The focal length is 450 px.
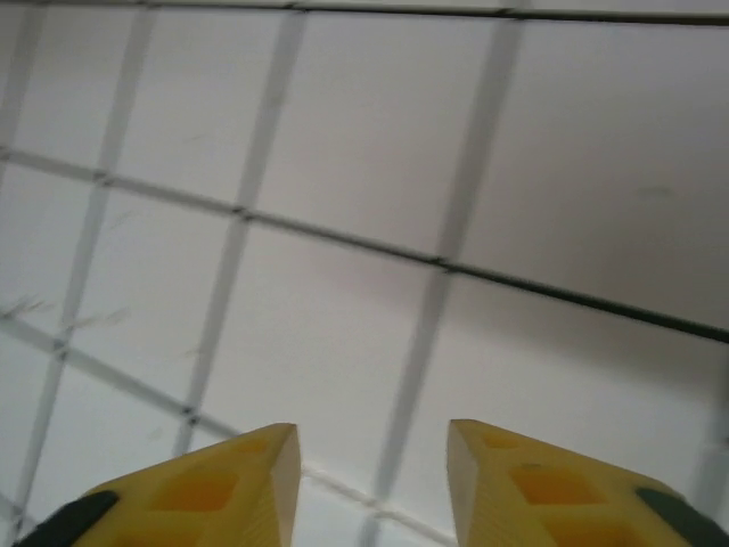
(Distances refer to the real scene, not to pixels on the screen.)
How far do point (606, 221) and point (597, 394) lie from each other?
0.060 m

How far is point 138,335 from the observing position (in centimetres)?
23.0

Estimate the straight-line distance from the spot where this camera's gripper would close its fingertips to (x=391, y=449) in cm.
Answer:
9.1

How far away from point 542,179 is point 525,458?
0.119 m

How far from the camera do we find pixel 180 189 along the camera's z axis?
0.227 metres

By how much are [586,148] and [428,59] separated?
2.85 inches

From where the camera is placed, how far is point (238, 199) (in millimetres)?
213

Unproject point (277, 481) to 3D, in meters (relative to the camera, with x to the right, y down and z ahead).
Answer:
(-0.014, 0.033, 0.073)

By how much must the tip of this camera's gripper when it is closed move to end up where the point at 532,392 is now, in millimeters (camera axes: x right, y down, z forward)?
(58, 6, 67)

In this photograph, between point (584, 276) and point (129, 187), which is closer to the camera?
point (584, 276)

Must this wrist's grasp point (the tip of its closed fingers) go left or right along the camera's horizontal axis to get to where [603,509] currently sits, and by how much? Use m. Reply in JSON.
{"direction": "right", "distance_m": 0.029}

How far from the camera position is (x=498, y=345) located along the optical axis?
16.5 centimetres

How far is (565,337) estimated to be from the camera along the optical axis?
157 mm

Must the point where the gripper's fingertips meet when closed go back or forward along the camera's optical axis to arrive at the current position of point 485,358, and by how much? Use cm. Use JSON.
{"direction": "forward", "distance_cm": 7.3}

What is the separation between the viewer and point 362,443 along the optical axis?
18.2 cm

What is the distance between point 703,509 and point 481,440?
113mm

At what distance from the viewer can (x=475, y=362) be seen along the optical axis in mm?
168

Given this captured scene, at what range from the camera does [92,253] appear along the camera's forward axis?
0.248 metres

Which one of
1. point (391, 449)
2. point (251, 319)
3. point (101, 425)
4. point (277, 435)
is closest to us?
point (277, 435)

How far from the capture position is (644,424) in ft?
0.480

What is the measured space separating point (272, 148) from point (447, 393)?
0.436ft

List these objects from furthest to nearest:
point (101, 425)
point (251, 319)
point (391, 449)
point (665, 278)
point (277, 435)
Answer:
point (101, 425)
point (251, 319)
point (391, 449)
point (665, 278)
point (277, 435)

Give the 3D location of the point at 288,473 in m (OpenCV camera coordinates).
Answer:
(-0.014, 0.036, 0.083)

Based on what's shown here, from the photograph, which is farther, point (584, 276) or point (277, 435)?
point (584, 276)

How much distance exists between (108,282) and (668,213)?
258 millimetres

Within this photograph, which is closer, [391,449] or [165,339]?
[391,449]

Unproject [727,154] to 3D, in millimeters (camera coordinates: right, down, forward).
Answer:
(117, -40, 144)
